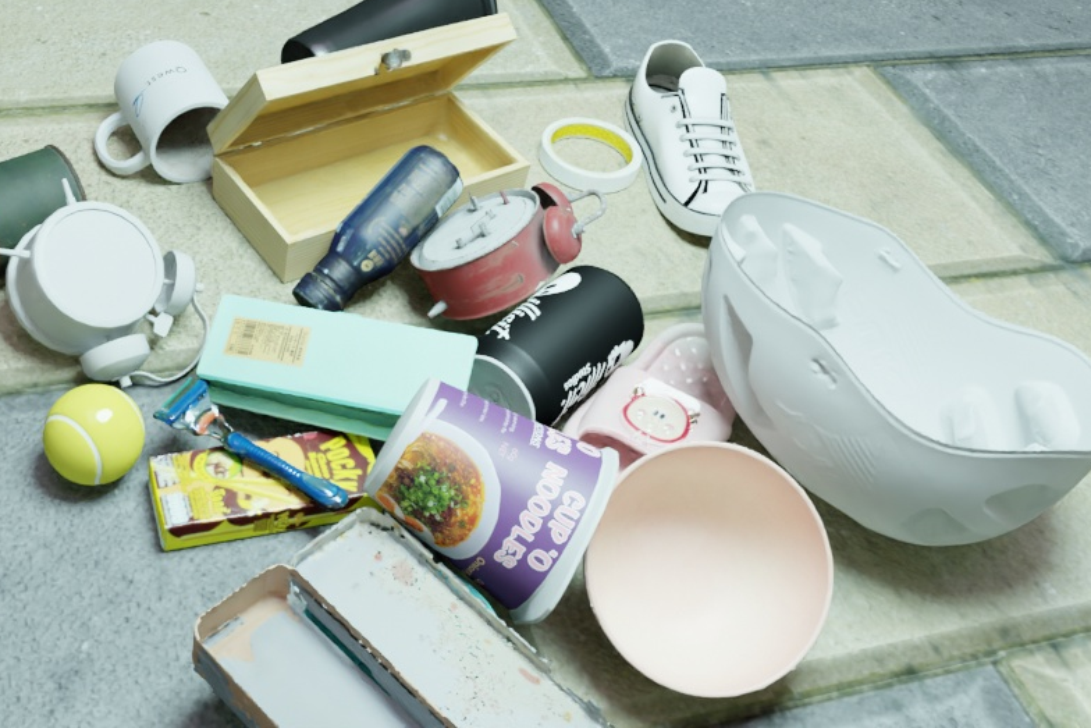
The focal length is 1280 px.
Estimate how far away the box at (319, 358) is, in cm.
87.5
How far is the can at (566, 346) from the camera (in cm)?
93.5
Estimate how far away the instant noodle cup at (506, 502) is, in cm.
78.1
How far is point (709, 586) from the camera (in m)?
0.754
